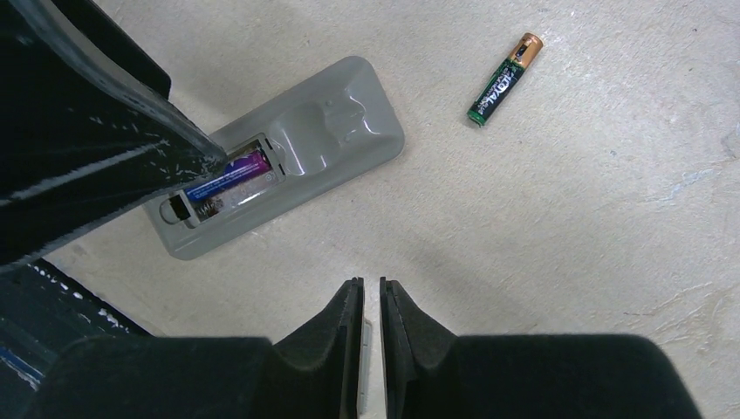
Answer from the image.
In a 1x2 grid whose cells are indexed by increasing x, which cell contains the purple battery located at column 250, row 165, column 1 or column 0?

Column 0

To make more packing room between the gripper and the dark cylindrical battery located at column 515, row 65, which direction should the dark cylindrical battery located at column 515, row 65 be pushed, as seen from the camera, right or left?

Right

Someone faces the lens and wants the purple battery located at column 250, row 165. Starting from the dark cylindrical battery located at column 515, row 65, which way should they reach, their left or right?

Right

